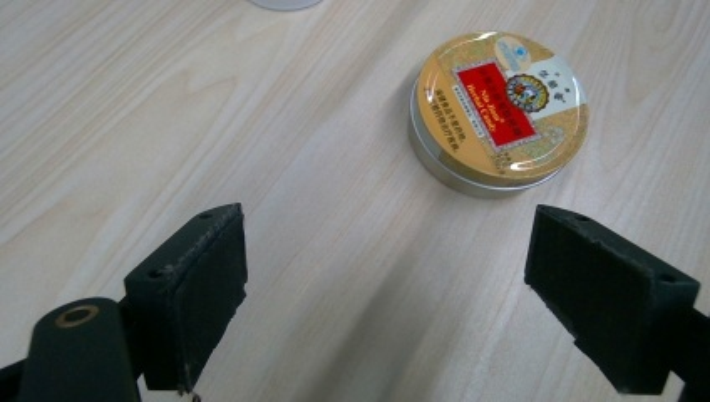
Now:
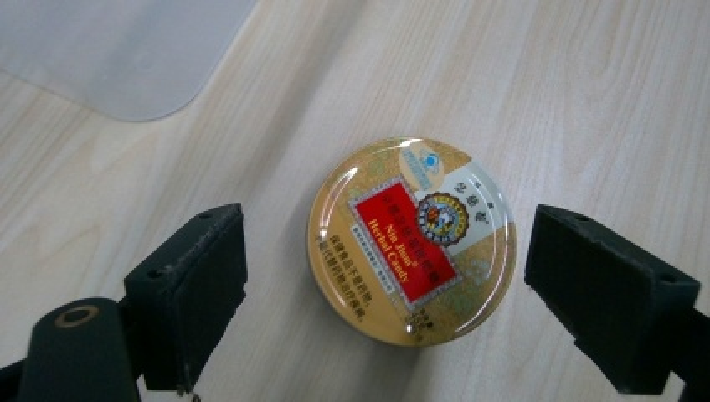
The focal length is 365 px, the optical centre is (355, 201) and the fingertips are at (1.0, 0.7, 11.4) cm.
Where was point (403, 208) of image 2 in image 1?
[495, 80]
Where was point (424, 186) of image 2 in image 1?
[513, 68]
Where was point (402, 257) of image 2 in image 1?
[492, 113]
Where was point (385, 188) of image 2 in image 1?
[482, 64]
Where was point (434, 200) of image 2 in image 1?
[521, 79]
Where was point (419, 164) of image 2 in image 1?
[511, 53]
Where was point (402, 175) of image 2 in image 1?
[496, 57]
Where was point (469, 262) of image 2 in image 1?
[547, 126]
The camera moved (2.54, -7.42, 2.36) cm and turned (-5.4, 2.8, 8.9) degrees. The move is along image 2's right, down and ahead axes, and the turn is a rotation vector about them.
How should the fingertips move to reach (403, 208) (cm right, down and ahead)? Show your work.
Same point in image 1: (495, 80)
Lens distortion: small
With the camera's turn undone = (495, 80) rotated by (5.4, -2.8, -8.9) degrees = (457, 23)
Parallax in y = 23 - 208 = -185 px
Pixels from centre = 23 - 201 = -178 px
Depth = (focal length × move down - pixels from centre × move ahead) / parallax = (365 × (-7.42) - (-178) × 2.36) / (-185) = (-2708.3 - (-420.08)) / (-185) = -2288.22 / (-185) = 12.4 cm
Right of the camera = (x - centre x) × depth / focal length = (403 - 355) × 12.4 / 365 = 1.6 cm
Down from the camera = (y - centre y) × depth / focal length = (208 - 201) × 12.4 / 365 = 0.2 cm
Offset = (right, down, depth) - fingertips = (1.6, 0.2, 12.4) - (1.0, 0.7, 11.4) = (0.6, -0.5, 1.0) cm
Is that point where the fingertips would close? maybe
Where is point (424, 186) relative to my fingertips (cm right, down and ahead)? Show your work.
Same point in image 1: (513, 68)
Lens distortion: small
With the camera's turn undone = (513, 68) rotated by (5.4, -2.8, -8.9) degrees = (473, 8)
Parallax in y = 8 - 186 = -178 px
Pixels from centre = 8 - 201 = -193 px
Depth = (focal length × move down - pixels from centre × move ahead) / parallax = (365 × (-7.42) - (-193) × 2.36) / (-178) = (-2708.3 - (-455.48)) / (-178) = -2252.82 / (-178) = 12.7 cm
Right of the camera = (x - centre x) × depth / focal length = (424 - 355) × 12.7 / 365 = 2.4 cm
Down from the camera = (y - centre y) × depth / focal length = (186 - 201) × 12.7 / 365 = -0.5 cm
Offset = (right, down, depth) - fingertips = (2.4, -0.5, 12.7) - (1.0, 0.7, 11.4) = (1.4, -1.2, 1.3) cm
Is that point where the fingertips would close? no
